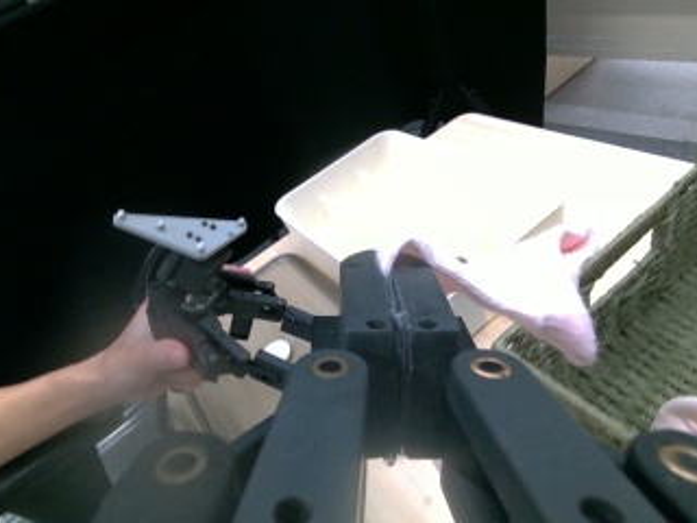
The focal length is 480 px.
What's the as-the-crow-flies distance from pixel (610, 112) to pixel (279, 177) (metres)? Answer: A string stretched from pixel (610, 112) to pixel (279, 177) would measure 1.24 m.
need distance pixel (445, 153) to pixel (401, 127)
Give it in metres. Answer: As the crow flies, pixel (445, 153) to pixel (401, 127) is 1.23 m.
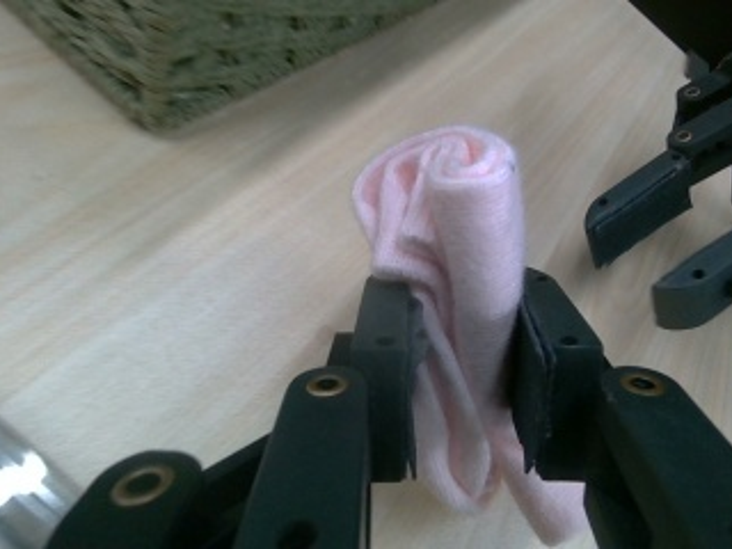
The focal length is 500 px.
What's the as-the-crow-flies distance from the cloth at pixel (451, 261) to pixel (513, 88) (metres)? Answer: A string stretched from the cloth at pixel (451, 261) to pixel (513, 88) would measure 0.19 m.
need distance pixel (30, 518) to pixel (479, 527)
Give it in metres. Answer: As the crow flies, pixel (30, 518) to pixel (479, 527) is 0.10 m.
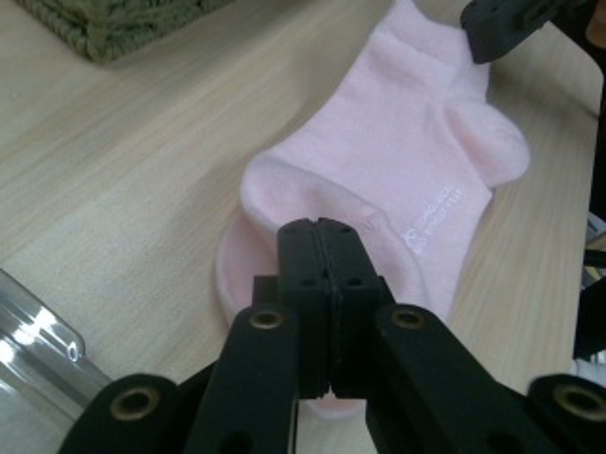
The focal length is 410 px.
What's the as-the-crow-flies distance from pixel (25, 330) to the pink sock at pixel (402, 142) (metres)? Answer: A string stretched from pixel (25, 330) to the pink sock at pixel (402, 142) would measure 0.15 m.
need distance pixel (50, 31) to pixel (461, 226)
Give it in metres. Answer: As the crow flies, pixel (50, 31) to pixel (461, 226) is 0.17 m.
